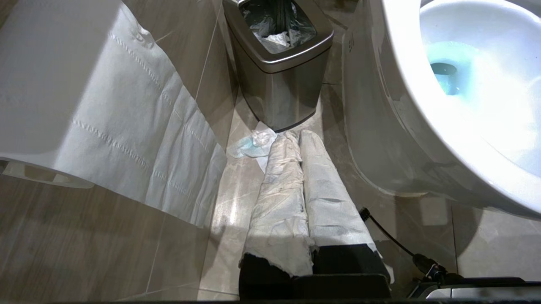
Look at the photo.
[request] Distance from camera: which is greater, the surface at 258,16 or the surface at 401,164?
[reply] The surface at 258,16
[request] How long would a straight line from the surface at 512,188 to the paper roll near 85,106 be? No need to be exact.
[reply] Approximately 394 mm
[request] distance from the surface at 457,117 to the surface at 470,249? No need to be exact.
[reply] Approximately 493 mm
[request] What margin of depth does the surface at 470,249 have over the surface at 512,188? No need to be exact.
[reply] Approximately 358 mm
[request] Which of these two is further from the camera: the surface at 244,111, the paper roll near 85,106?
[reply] The surface at 244,111
